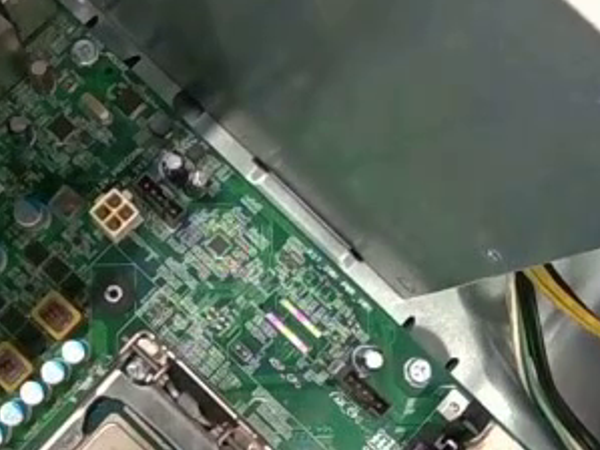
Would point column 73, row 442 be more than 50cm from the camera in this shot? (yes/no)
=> no
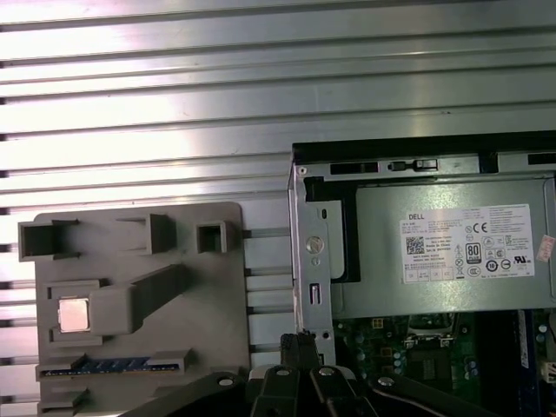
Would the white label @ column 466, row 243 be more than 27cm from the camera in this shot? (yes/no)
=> no
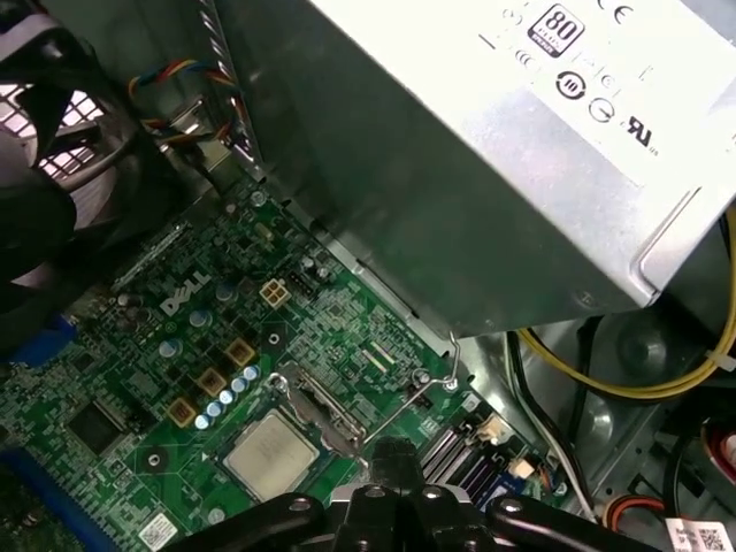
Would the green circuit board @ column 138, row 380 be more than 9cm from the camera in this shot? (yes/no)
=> yes
